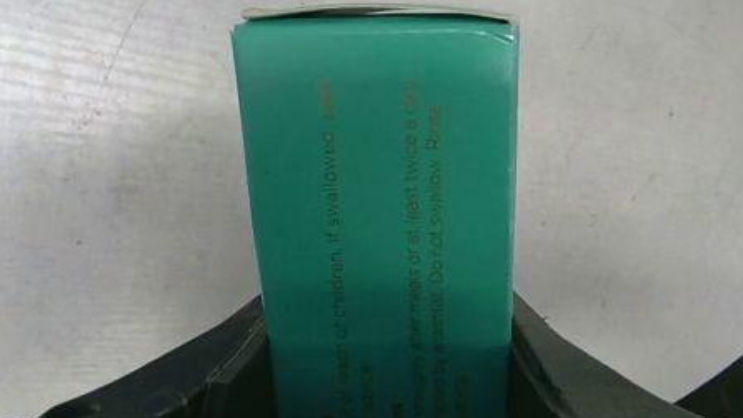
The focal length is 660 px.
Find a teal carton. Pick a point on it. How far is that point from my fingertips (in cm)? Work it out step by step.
Where the fingertips would meet: pixel (399, 294), depth ~ 14.9 cm
Teal carton: pixel (378, 110), depth ~ 9.6 cm
Ahead = object depth - fingertip depth = 9.6 - 14.9 = -5.3 cm
Right of the fingertips ~ -0.1 cm
Down from the fingertips ~ -3.3 cm
Straight-line distance = sqrt(ahead**2 + right**2 + down**2) = sqrt((-5.3)**2 + (-0.1)**2 + (-3.3)**2) = 6.2 cm
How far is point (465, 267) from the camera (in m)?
0.103
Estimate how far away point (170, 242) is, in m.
0.285
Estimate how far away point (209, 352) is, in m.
0.097
